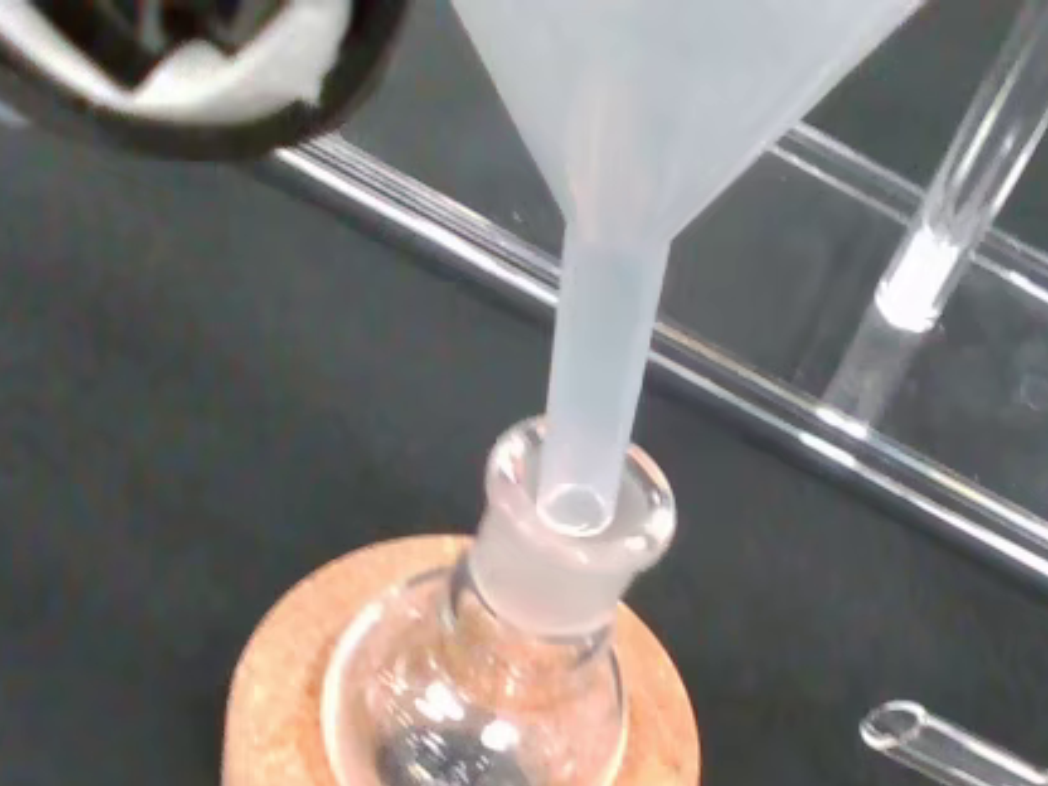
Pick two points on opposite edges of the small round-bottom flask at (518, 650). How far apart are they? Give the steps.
Actual span: about 4.2 cm
Opposite edges: (362, 612), (619, 676)
Span in the image = sqrt((619 - 362)^2 + (676 - 612)^2) = 265 px
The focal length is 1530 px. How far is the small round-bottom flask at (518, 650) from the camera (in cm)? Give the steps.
Depth = focal length * actual span / span in the image = 1530 * 4.2 / 265 = 24.2 cm
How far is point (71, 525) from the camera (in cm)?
28.6
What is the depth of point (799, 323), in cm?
37.0
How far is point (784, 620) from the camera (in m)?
0.323
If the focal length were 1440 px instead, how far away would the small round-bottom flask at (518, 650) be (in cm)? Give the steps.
Depth = focal length * actual span / span in the image = 1440 * 4.2 / 265 = 22.8 cm
